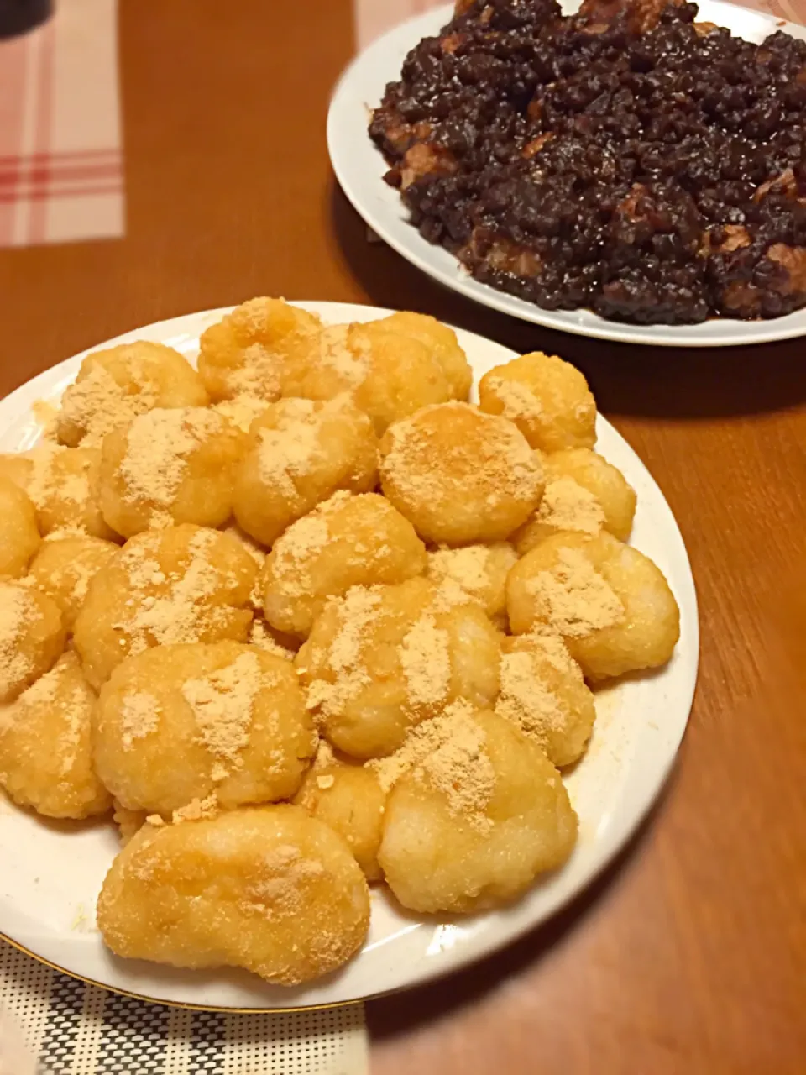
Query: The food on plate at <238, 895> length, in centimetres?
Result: Best guess, 8.0cm.
